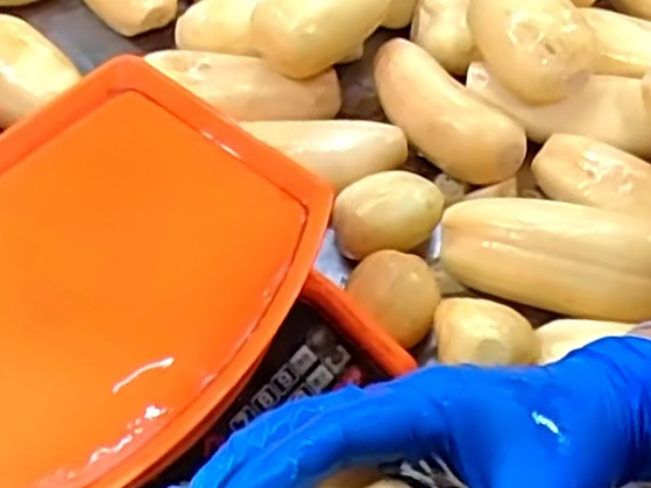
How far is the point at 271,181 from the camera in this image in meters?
0.525

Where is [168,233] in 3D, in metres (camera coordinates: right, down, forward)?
(-0.094, -0.007, 0.529)

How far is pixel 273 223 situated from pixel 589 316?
8.52 inches

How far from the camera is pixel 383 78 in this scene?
2.173 ft

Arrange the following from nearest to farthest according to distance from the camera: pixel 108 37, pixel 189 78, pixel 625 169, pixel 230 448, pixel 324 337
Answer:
pixel 230 448, pixel 324 337, pixel 625 169, pixel 189 78, pixel 108 37

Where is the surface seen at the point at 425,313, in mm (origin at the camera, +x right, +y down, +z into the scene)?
(67, 47, 555)

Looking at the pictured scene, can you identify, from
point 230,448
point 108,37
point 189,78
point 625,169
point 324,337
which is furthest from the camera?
point 108,37

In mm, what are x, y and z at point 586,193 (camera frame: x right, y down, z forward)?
(191, -36, 593)

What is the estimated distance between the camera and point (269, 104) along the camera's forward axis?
65.0 cm

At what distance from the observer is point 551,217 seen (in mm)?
550

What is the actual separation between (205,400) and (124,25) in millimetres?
417

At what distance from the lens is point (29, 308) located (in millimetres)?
513

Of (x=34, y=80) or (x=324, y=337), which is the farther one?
(x=34, y=80)

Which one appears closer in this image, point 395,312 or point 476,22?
point 395,312

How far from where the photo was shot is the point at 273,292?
1.575ft

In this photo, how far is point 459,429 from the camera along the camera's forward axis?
10.59 inches

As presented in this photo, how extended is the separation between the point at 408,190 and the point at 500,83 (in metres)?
0.122

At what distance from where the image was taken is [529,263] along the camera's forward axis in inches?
21.41

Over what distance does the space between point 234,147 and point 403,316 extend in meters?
0.153

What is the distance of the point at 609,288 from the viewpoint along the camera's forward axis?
52.8 centimetres

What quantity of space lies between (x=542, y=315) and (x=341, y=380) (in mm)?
153

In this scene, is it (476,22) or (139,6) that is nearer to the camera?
(476,22)
